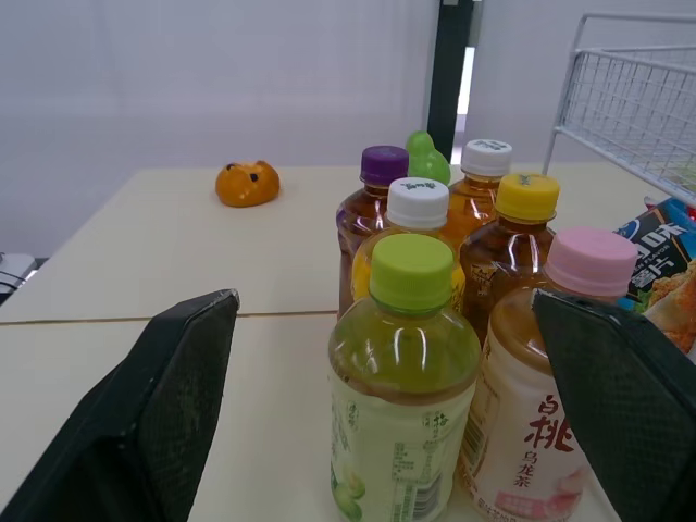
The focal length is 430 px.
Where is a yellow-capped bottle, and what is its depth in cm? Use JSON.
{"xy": [504, 255], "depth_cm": 22.2}
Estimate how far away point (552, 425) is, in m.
0.179
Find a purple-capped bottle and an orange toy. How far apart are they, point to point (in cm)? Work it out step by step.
Purple-capped bottle: at (361, 212), depth ≈ 26.8 cm
Orange toy: at (245, 184), depth ≈ 54.5 cm
Difference in the image plane ≈ 15.5 cm
Depth difference = 54.5 − 26.8 = 27.7 cm
Total distance = √(difference in the image plane² + depth difference²) = √(15.5² + 27.7²) = 31.7 cm
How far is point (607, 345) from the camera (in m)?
0.074
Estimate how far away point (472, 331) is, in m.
0.172
